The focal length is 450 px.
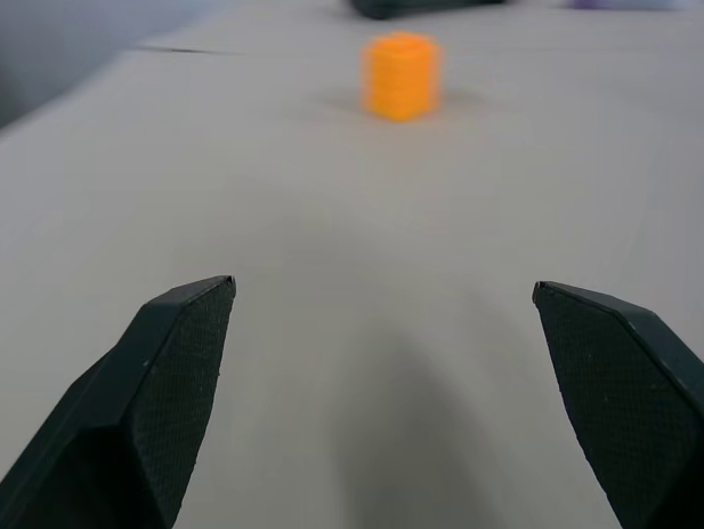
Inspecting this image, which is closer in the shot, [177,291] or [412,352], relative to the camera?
[177,291]

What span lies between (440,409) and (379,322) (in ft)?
0.113

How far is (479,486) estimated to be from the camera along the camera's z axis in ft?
0.336

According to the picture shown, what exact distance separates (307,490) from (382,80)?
9.18 inches

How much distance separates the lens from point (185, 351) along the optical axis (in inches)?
2.89

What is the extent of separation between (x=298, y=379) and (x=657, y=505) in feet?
0.286

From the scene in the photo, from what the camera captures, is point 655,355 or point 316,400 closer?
point 655,355

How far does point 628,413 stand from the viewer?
0.225ft

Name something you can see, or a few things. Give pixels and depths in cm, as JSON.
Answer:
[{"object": "orange cube", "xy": [401, 73], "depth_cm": 26.2}]

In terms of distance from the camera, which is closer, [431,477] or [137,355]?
[137,355]

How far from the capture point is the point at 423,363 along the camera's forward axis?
0.131 metres

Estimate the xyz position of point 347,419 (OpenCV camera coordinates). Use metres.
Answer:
(-0.001, 0.041, 0.119)

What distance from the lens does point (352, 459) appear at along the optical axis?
0.364 feet

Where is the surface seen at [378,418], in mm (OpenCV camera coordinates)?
(7, 41, 119)

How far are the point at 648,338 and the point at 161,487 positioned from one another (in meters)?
0.076

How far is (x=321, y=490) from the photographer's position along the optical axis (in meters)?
0.105

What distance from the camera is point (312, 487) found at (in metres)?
0.105

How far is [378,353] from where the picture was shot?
0.135 meters
